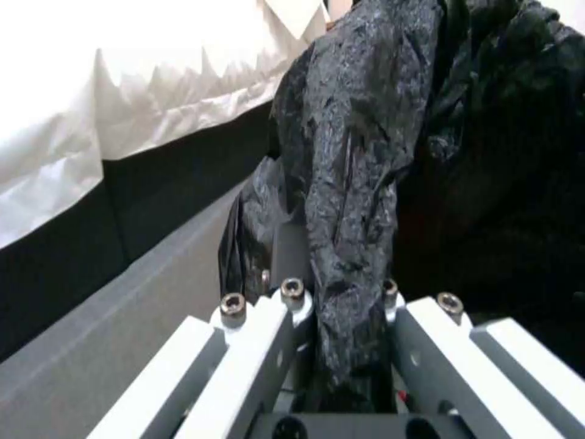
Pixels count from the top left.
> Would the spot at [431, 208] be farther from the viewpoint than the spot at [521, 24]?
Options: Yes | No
Yes
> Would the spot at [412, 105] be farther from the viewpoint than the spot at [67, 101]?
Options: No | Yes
No
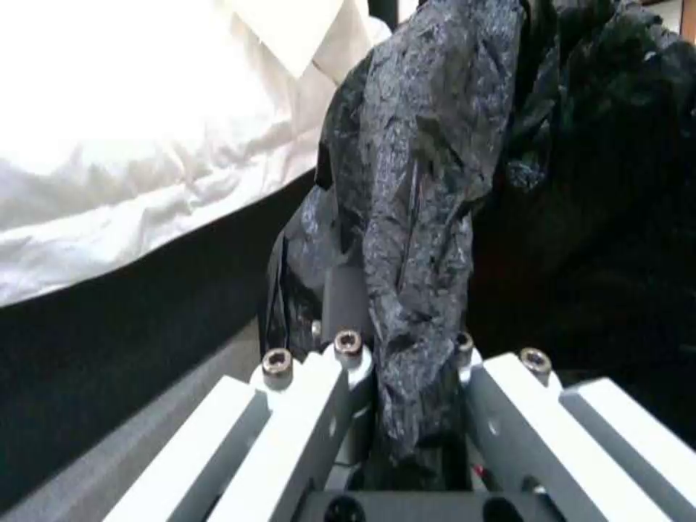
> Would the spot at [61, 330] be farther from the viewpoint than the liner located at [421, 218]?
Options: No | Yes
Yes
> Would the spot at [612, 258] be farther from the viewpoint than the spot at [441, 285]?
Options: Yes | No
Yes
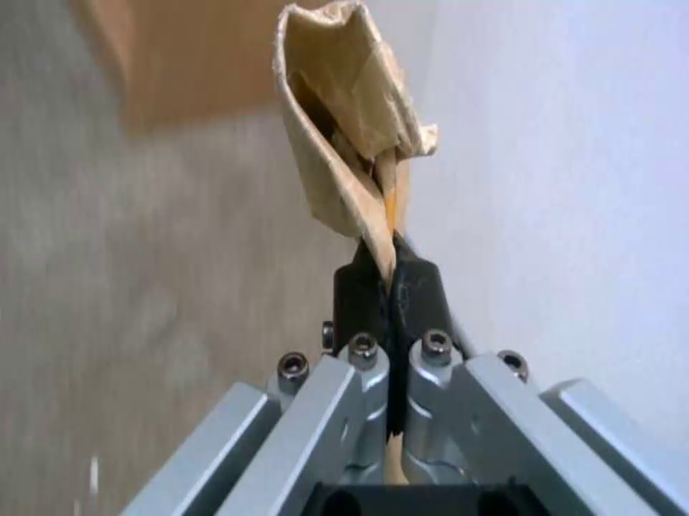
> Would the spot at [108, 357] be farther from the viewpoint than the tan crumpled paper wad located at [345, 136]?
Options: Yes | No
Yes
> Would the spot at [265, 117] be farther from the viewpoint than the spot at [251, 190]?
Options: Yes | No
Yes
